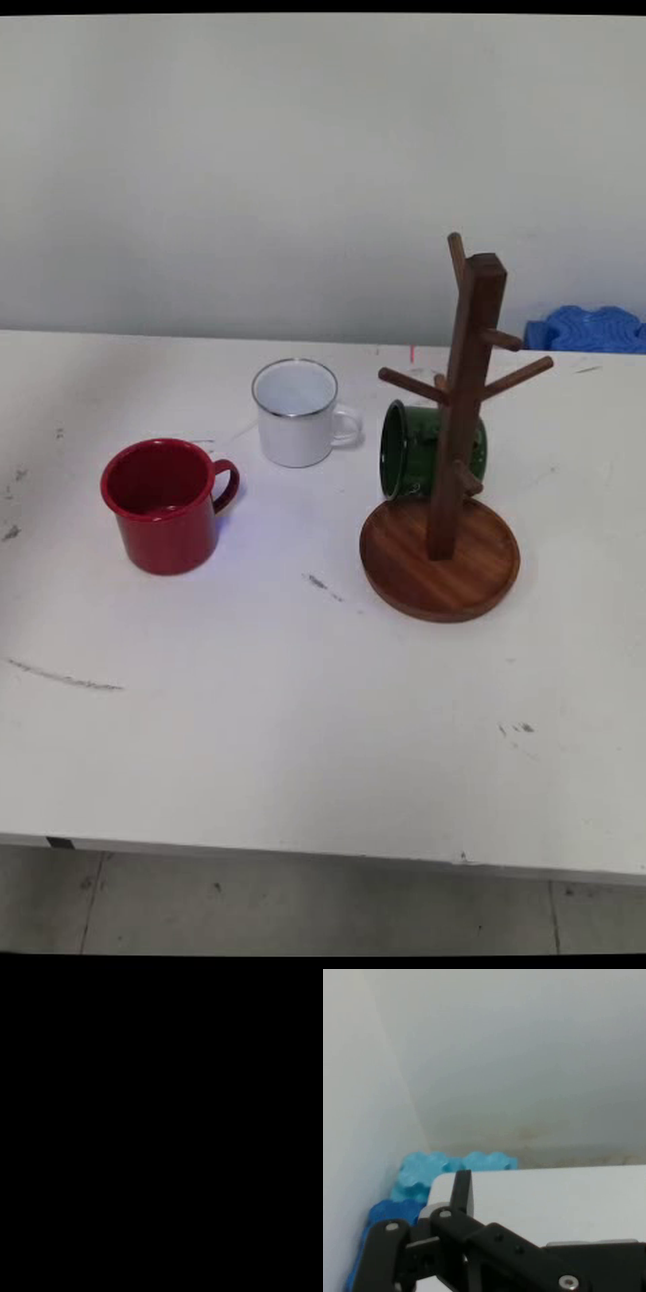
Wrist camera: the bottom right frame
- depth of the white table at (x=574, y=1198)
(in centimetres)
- Maybe 80.0 cm.
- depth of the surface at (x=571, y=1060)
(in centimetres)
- Maybe 115.0 cm.
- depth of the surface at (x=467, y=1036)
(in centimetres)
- Maybe 112.7 cm.
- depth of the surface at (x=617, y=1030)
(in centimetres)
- Maybe 107.9 cm.
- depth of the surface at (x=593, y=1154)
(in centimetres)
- Maybe 139.0 cm.
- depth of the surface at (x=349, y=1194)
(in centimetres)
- Maybe 85.5 cm.
